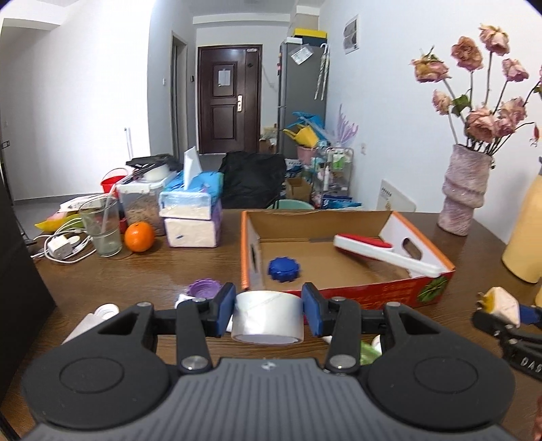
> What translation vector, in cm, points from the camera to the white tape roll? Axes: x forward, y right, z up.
(12.0, -0.1, -4.5)
